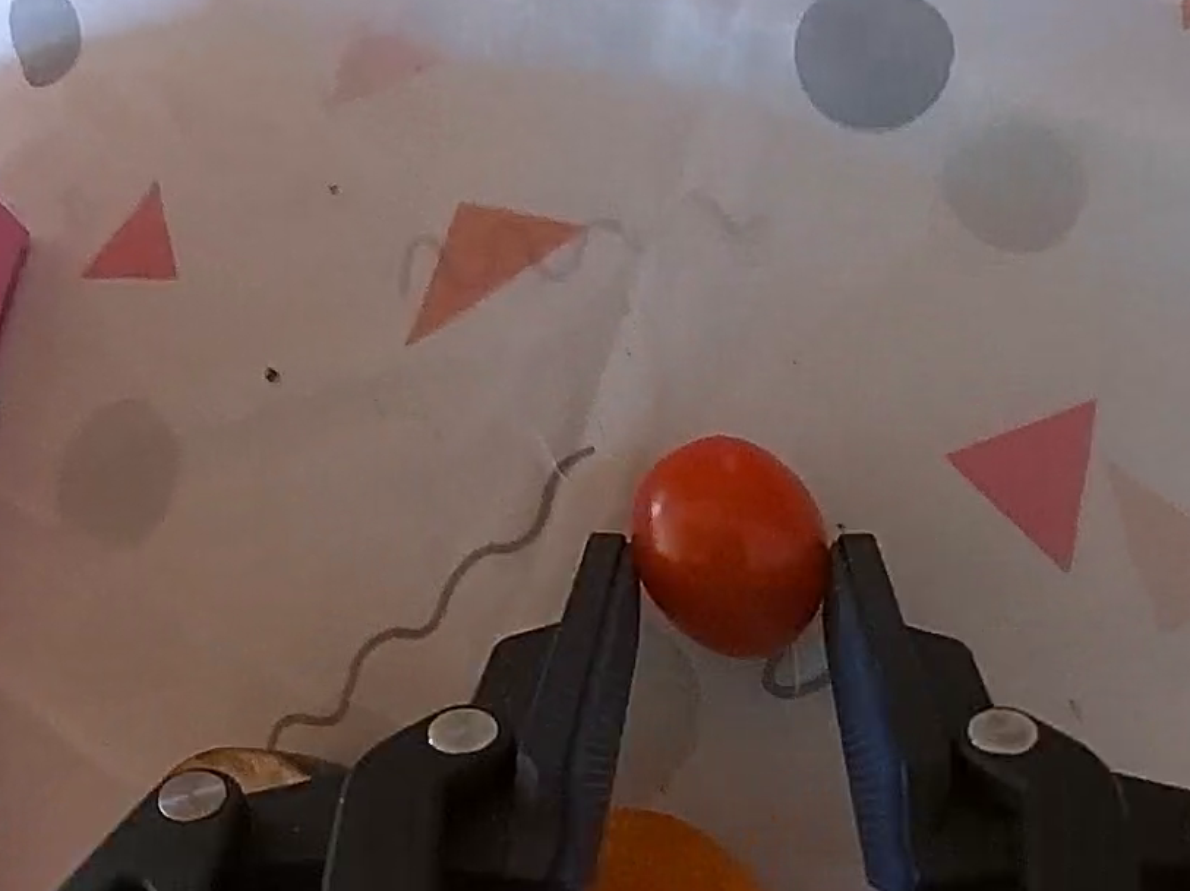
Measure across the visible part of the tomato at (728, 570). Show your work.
Physical size ~ 2.7 cm
Edges: (692, 641), (784, 463)
Size in the image = sqrt((784 - 692)**2 + (641 - 463)**2) = 200 px
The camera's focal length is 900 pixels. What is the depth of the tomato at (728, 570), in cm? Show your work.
Distance from the camera = focal length * physical size / size in the image = 900 * 2.7 / 200 = 12.2 cm
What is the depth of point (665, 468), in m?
0.119
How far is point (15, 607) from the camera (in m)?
0.129
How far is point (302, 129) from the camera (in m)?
0.176
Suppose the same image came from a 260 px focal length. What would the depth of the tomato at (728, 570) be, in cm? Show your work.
Distance from the camera = focal length * physical size / size in the image = 260 * 2.7 / 200 = 3.5 cm
